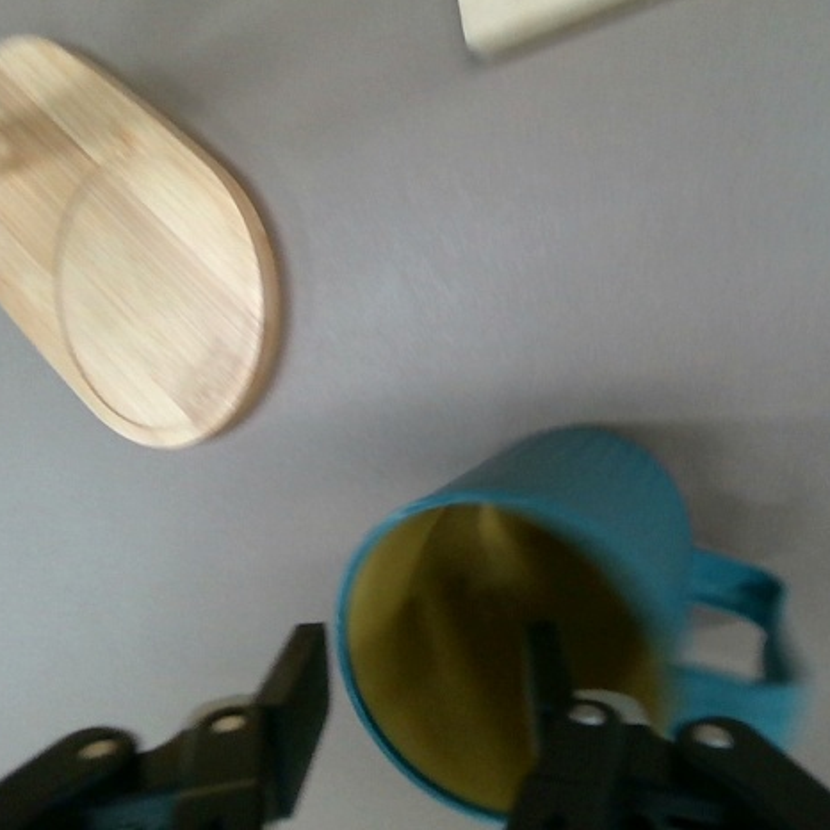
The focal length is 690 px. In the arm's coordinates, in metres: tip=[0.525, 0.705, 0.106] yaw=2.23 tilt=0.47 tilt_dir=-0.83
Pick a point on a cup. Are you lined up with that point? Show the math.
Cup: at (483, 567)
Going straight down, the gripper lands at: (547, 541)
Error right in the picture ≈ -0.020 m
Error up in the picture ≈ -0.009 m
Picture right, in the arm's axes = (cos(yaw), sin(yaw)) = (cos(2.23), sin(2.23)) = (-0.612, 0.790)
Picture up, in the arm's axes = (-sin(yaw), cos(yaw)) = (-0.790, -0.612)
Move = error right * picture right + error up * picture up = -0.020 * (-0.612, 0.790) + (-0.009) * (-0.790, -0.612) = (0.019, -0.010) m
New position = tip + move = (0.525, 0.705) + (0.019, -0.010) = (0.544, 0.695) m
Distance to move = sqrt(0.019^2 + (-0.010)^2) = 0.021 m
Lined up (within 0.02 m)? 0.021 >= 0.02, so no
